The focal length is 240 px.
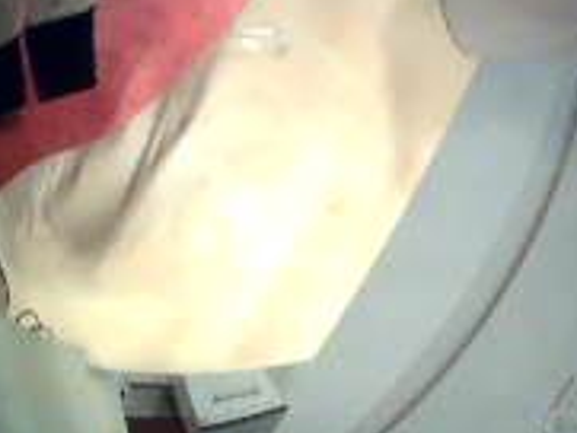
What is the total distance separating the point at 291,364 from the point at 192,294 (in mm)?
1022

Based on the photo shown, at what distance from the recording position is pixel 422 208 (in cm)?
71.5

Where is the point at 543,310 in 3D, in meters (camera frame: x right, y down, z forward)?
(0.633, 0.271, 0.370)

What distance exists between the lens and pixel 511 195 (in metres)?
0.49

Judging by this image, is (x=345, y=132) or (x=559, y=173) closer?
(x=345, y=132)

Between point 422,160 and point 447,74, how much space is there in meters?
0.13

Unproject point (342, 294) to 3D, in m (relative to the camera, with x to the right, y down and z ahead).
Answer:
(0.076, 0.116, 0.339)

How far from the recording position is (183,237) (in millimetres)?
195

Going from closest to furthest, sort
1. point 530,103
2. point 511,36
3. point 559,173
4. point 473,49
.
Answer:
point 511,36 → point 473,49 → point 559,173 → point 530,103

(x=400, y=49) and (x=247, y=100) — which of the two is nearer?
(x=247, y=100)

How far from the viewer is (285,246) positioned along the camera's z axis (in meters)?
0.25

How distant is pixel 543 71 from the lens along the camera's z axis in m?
0.41

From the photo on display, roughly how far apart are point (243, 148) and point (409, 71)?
199mm

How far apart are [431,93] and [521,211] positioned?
0.54 metres

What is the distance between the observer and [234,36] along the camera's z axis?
0.459 feet

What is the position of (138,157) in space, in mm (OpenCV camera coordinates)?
(-105, -38, 154)

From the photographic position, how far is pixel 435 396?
54.0cm

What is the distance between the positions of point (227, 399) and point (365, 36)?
3.827 feet

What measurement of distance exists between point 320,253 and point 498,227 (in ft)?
1.97

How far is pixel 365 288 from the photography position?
0.83 meters

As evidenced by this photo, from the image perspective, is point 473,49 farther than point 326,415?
No

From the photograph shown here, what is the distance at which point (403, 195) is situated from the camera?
30.5 cm

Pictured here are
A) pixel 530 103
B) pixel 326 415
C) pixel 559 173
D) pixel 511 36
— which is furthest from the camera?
pixel 326 415
